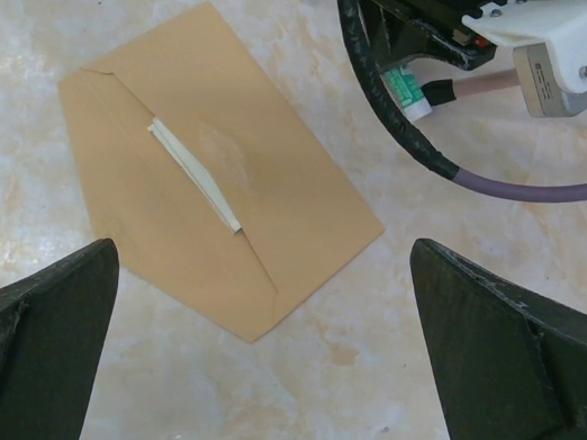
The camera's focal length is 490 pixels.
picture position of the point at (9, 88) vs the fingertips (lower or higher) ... higher
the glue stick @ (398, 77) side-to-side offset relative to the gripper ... right 9.9 centimeters
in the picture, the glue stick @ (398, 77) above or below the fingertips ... above
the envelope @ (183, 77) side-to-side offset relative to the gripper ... left 6.4 centimeters
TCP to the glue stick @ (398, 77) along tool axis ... 23.0 centimeters
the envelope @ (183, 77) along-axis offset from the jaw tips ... 20.6 centimeters
